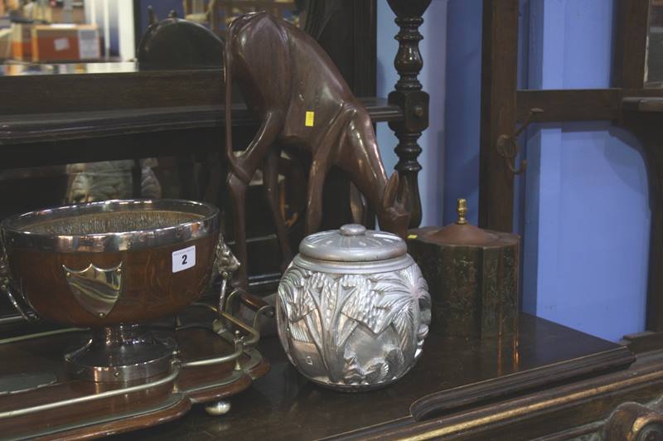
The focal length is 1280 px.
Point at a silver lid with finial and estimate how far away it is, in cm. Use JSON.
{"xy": [354, 249], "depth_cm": 157.1}
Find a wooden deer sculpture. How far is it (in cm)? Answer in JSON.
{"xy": [301, 122], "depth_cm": 181.1}
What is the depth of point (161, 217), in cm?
168.0
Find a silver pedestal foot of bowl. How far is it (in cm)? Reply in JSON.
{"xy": [120, 355], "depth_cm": 158.0}
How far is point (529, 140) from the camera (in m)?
2.27
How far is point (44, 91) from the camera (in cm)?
178.6
